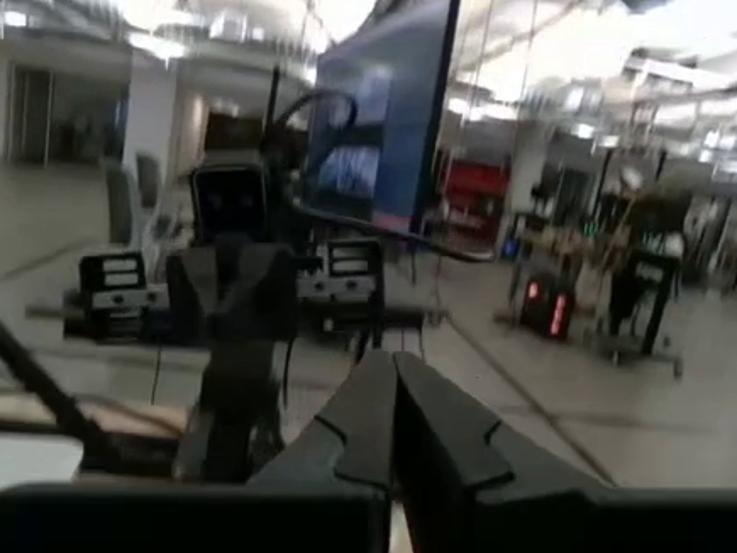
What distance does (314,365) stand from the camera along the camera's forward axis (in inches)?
127.97

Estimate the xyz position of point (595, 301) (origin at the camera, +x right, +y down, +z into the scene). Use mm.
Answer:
(2012, 219, 4986)

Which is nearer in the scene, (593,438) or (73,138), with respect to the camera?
(593,438)

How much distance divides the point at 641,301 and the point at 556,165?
4.454 ft

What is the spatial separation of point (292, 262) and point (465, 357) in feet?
12.494

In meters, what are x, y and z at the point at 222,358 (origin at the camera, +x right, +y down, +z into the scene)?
(-0.164, 0.093, 0.612)

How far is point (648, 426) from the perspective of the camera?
134.35 inches

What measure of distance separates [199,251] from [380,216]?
71.1 cm

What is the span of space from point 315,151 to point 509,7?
3.778 meters

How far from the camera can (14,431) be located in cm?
63.6

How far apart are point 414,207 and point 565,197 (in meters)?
4.460

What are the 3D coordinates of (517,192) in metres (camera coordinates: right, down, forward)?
(1.323, -0.748, 4.978)

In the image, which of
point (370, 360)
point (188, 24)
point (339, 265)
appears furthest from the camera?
point (188, 24)

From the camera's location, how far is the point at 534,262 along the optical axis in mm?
5136

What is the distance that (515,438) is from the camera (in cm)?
7.0

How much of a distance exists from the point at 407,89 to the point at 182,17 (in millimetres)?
4339

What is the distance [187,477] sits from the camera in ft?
2.010

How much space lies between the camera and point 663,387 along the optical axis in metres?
4.158

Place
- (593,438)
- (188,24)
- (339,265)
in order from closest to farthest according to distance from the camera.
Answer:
(339,265)
(593,438)
(188,24)

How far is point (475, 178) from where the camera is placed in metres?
4.916

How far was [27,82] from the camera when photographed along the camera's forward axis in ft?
15.003

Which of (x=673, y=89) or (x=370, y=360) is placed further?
(x=673, y=89)

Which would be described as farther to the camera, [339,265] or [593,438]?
[593,438]
